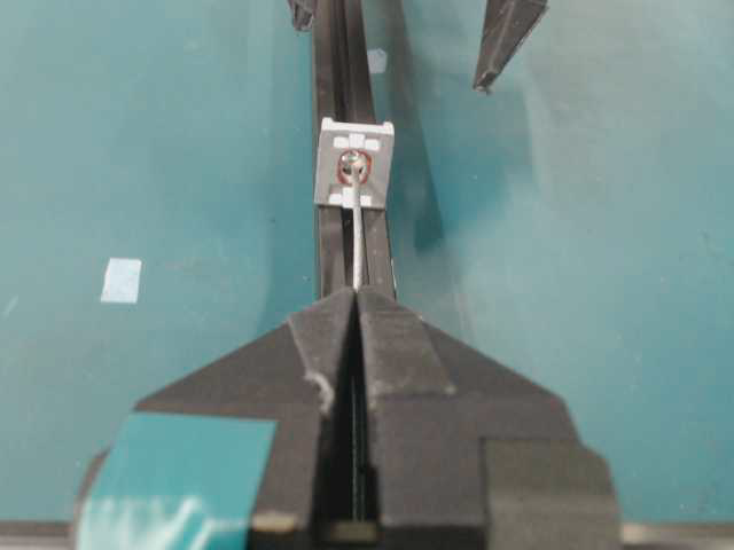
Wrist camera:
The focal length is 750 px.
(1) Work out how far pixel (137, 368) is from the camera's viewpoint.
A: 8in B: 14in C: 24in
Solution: A: 8in
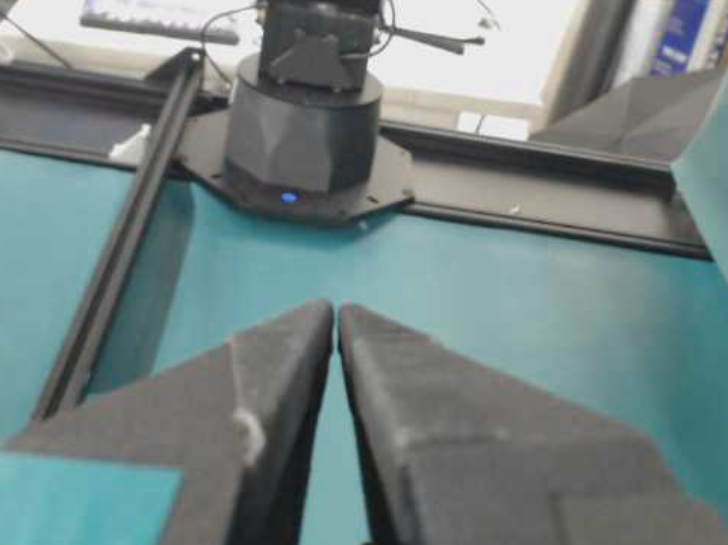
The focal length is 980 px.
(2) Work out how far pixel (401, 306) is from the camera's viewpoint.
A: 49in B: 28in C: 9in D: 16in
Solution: B: 28in
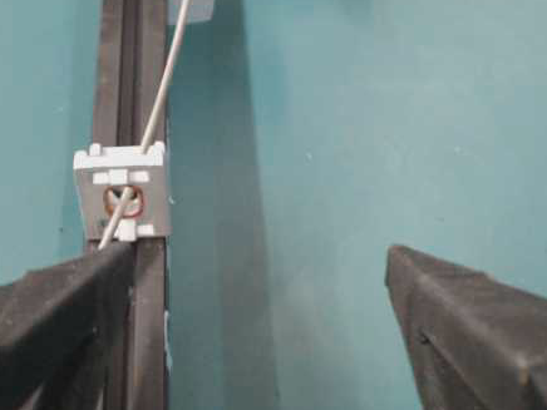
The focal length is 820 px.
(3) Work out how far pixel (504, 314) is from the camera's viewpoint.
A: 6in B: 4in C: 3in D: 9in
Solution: B: 4in
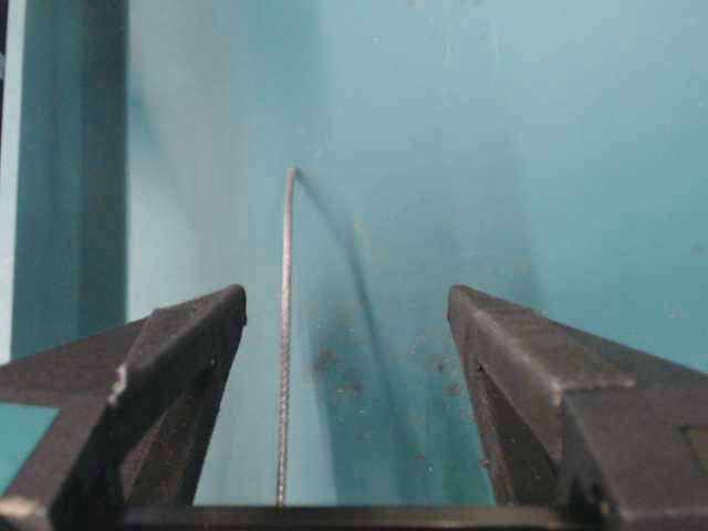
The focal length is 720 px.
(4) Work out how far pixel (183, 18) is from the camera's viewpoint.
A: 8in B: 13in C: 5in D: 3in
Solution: A: 8in
